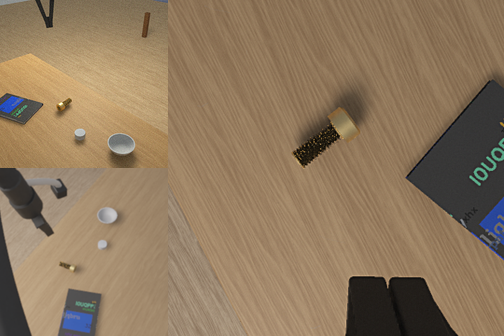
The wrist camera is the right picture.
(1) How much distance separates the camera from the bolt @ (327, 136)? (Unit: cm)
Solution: The depth is 38.5 cm.
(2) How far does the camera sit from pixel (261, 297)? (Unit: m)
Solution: Its depth is about 0.423 m.
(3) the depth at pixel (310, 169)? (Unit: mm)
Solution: I'd say 412 mm.
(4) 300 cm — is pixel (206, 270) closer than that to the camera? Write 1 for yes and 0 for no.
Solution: 1
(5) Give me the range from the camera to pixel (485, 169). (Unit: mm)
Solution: Pixel (485, 169) sits about 401 mm away.
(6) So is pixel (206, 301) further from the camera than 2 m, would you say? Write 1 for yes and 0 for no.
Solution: 0
